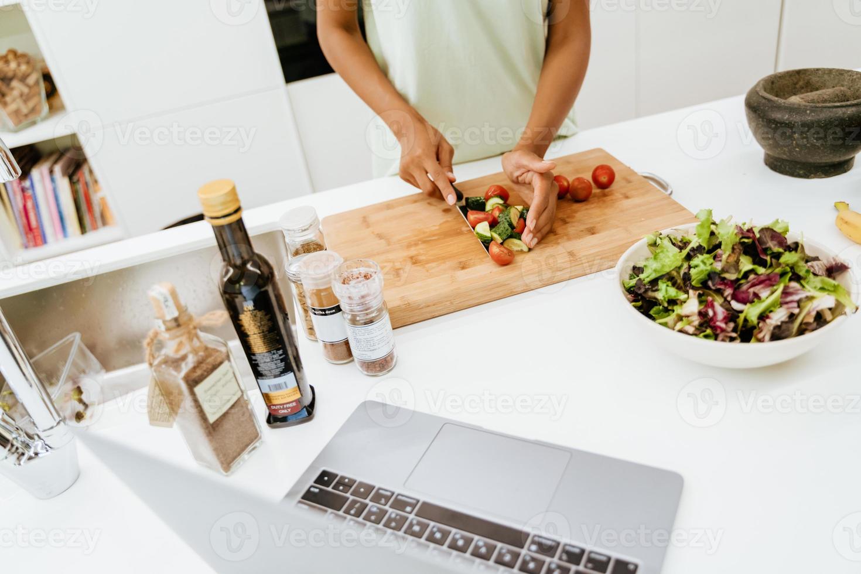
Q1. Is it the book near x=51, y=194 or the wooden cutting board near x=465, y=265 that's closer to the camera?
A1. wooden cutting board

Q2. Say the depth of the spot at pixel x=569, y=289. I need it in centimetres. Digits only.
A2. 104.0

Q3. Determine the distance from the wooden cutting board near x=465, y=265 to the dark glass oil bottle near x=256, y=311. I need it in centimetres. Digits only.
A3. 32.9

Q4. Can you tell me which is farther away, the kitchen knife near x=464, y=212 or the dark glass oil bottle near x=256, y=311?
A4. kitchen knife

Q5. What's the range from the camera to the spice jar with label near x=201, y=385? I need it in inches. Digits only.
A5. 30.9

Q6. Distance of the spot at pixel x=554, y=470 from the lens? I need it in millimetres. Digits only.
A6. 809

